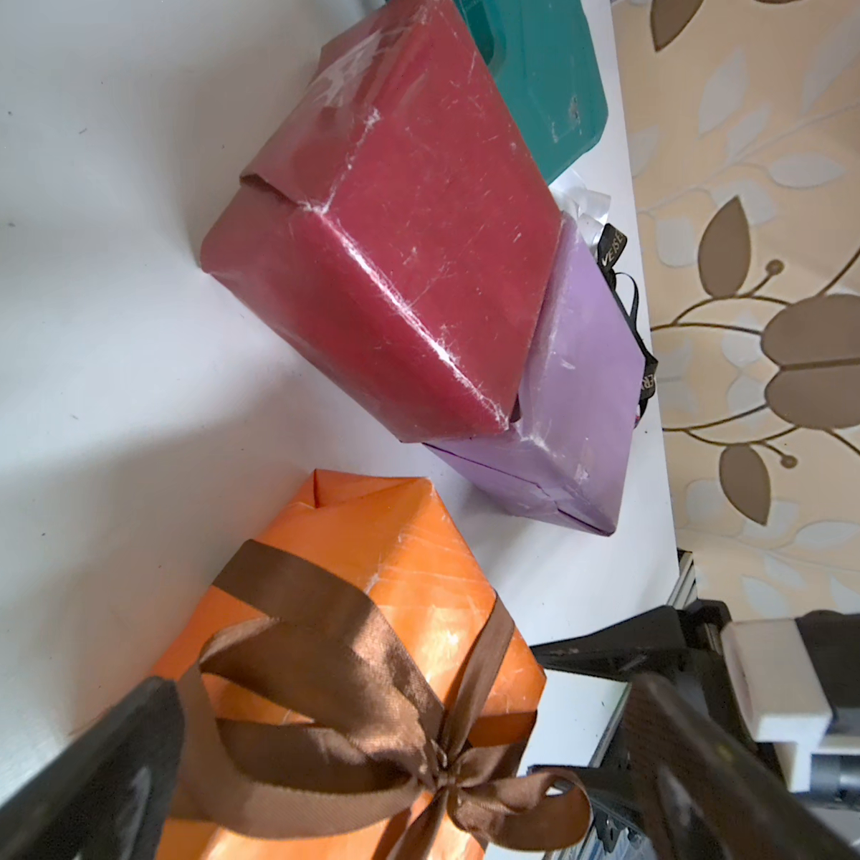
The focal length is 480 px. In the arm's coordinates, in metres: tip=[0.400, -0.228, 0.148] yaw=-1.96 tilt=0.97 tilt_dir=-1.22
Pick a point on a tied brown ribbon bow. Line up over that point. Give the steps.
Tied brown ribbon bow: pixel (322, 777)
Spot straight below the gripper: (155, 602)
Error right in the image ≈ 0.017 m
Error up in the image ≈ -0.037 m
Image right, in the arm's axes = (cos(yaw), sin(yaw)) = (cos(-1.96), sin(-1.96)) = (-0.379, -0.925)
Image up, in the arm's axes = (-sin(yaw), cos(yaw)) = (0.925, -0.379)
Move = error right × image right + error up × image up = 0.017 × (-0.379, -0.925) + (-0.037) × (0.925, -0.379) = (-0.041, -0.002) m
New position = tip + move = (0.400, -0.228) + (-0.041, -0.002) = (0.359, -0.230) m
Distance to move = √((-0.041)² + (-0.002)²) = 0.041 m
Lined up to begin with (within 0.02 m)? 0.041 ≥ 0.02, so no
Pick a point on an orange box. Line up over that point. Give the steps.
Orange box: pixel (375, 529)
Spot straight below the gripper: (155, 602)
Error right in the image ≈ 0.046 m
Error up in the image ≈ 0.025 m
Image right, in the arm's axes = (cos(yaw), sin(yaw)) = (cos(-1.96), sin(-1.96)) = (-0.379, -0.925)
Image up, in the arm's axes = (-sin(yaw), cos(yaw)) = (0.925, -0.379)
Move = error right × image right + error up × image up = 0.046 × (-0.379, -0.925) + 0.025 × (0.925, -0.379) = (0.006, -0.052) m
New position = tip + move = (0.400, -0.228) + (0.006, -0.052) = (0.406, -0.280) m
Distance to move = √(0.006² + (-0.052)²) = 0.052 m
Lined up to begin with (within 0.02 m)? 0.052 ≥ 0.02, so no
